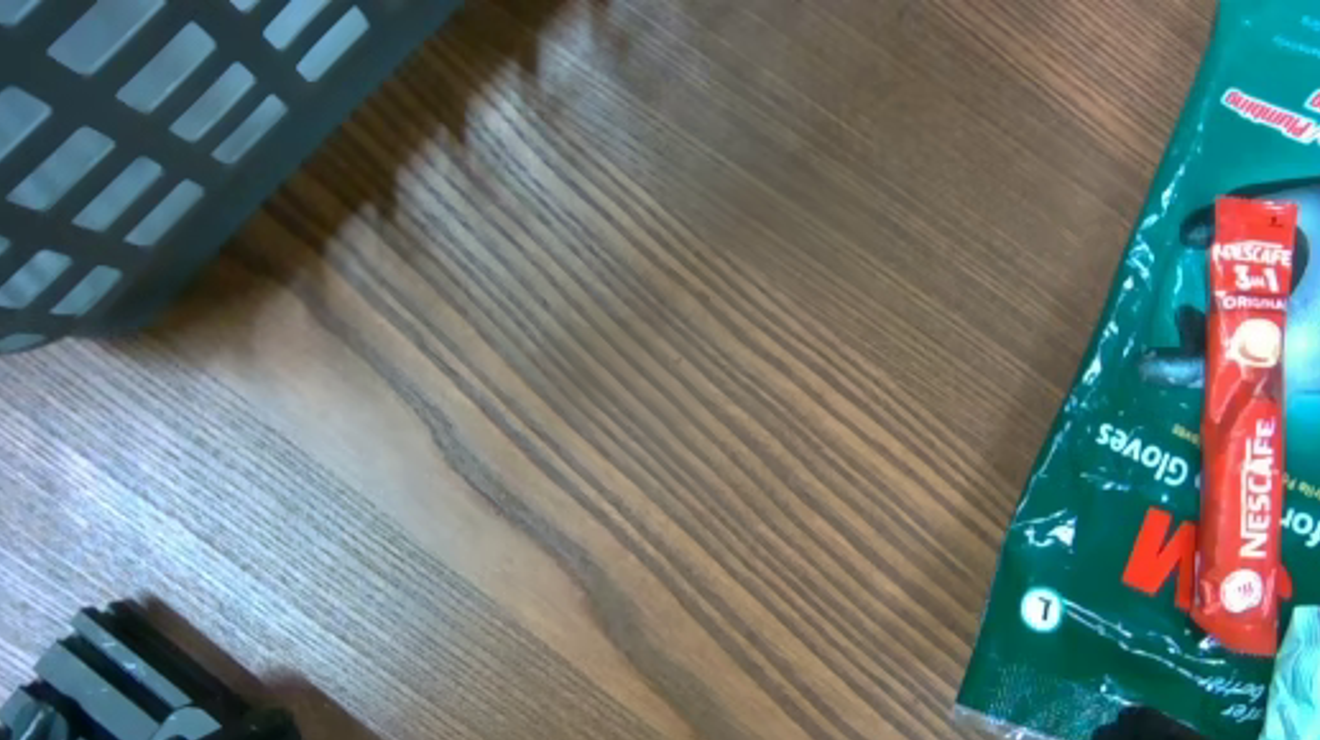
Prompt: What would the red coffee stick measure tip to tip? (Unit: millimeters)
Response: 153 mm

